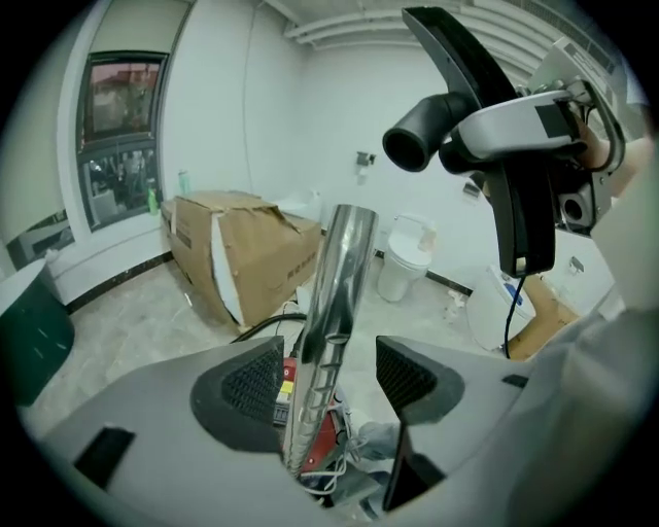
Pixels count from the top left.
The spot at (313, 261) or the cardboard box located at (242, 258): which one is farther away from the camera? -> the spot at (313, 261)
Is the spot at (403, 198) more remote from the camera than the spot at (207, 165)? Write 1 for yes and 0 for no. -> 1
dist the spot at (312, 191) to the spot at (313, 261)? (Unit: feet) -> 2.9 feet
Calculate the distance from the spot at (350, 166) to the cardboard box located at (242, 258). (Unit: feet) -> 5.0 feet
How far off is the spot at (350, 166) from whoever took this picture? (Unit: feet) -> 5.1 feet
